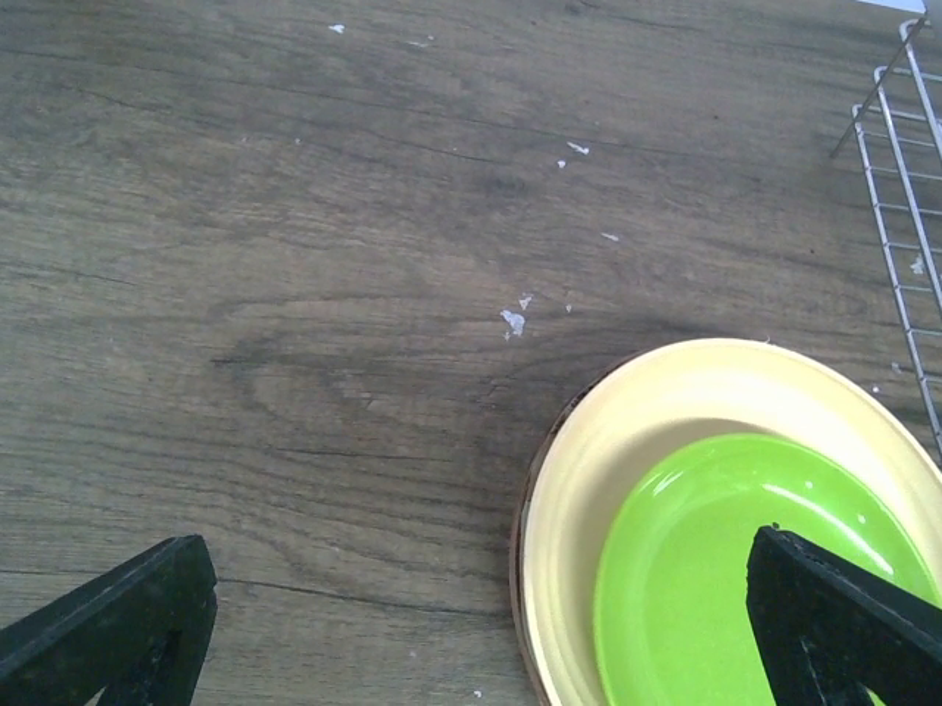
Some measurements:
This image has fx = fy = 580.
Query: Looking at this photo, which direction (right or left) should the gripper shift to line up with the pale yellow plate near (692, 390)?
Result: right
Query: To get to the green dish near (674, 643), what vertical direction in the photo does the pale yellow plate near (692, 390) need to move in?
Result: down
Query: With the gripper held still, would the green dish near (674, 643) need to move right to line up with it? Return a boolean.
Result: false
